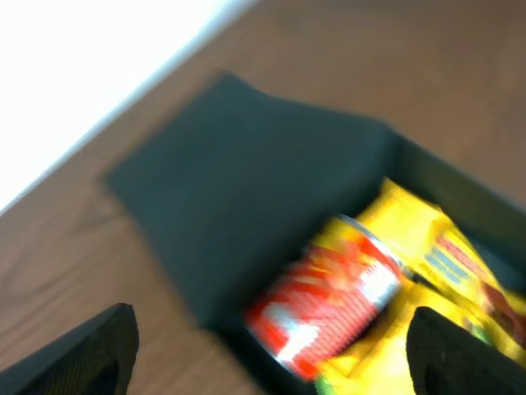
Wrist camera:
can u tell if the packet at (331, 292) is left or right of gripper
right
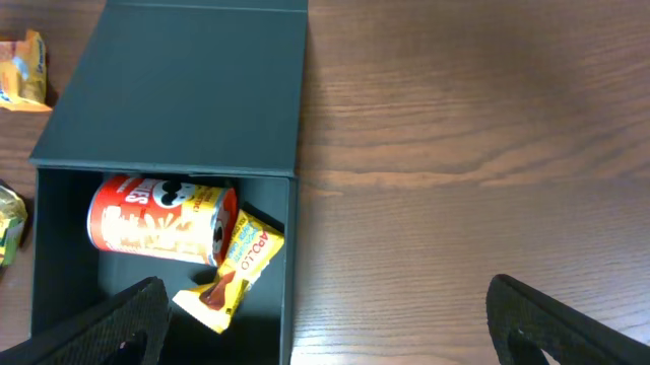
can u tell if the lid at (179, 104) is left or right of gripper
left
